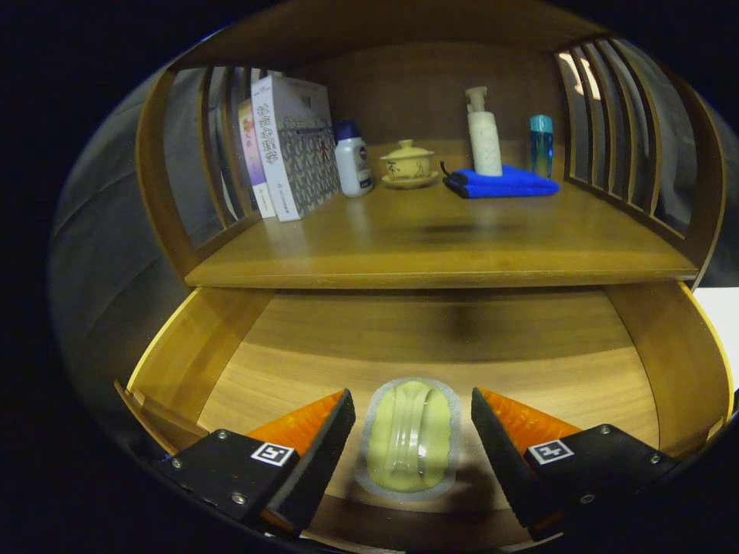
How far is the counter at x=443, y=246 from the spot at pixel x=436, y=108? Tell me briefly.
That's roughly 0.360 metres.
Need to know if the drawer at x=443, y=346 is further from the camera than the pump bottle at x=483, y=138. (yes/no)
no
Which one's nearer, the counter at x=443, y=246 or the white bottle at x=352, y=161? Tell me briefly.
The counter is closer.
